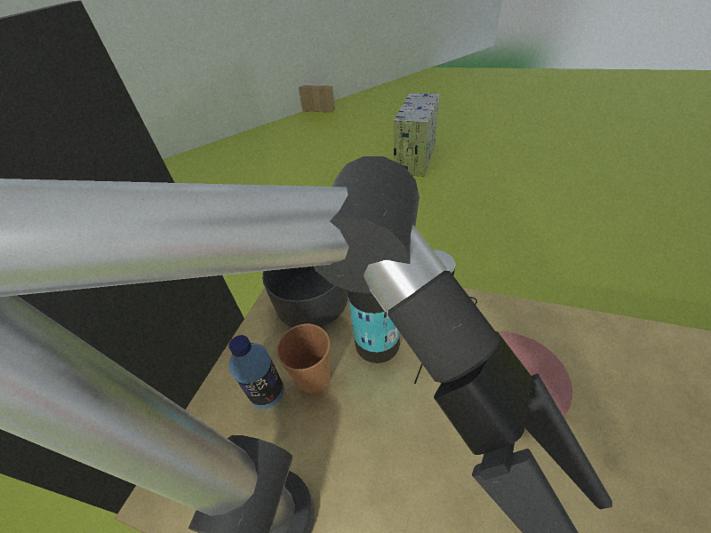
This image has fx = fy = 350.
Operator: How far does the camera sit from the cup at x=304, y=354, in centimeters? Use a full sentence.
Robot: The distance from the camera to the cup at x=304, y=354 is 63.9 cm.
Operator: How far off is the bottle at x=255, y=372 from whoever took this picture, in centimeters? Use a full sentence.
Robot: The scene depth at the bottle at x=255, y=372 is 53.1 cm.
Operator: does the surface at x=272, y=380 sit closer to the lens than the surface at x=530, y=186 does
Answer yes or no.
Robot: yes
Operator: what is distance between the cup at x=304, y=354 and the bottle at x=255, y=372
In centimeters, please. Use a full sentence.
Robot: distance from the cup at x=304, y=354 to the bottle at x=255, y=372 is roughly 12.3 cm
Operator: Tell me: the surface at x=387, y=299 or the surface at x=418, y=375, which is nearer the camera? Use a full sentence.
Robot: Between the surface at x=418, y=375 and the surface at x=387, y=299, the nearer to the camera turns out to be the surface at x=387, y=299.
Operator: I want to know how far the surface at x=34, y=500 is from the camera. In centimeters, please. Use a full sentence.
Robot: From the viewpoint of this photo, the surface at x=34, y=500 is 122.9 cm away.
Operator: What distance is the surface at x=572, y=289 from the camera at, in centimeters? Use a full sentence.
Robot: In camera coordinates, the surface at x=572, y=289 has a depth of 169.7 cm.
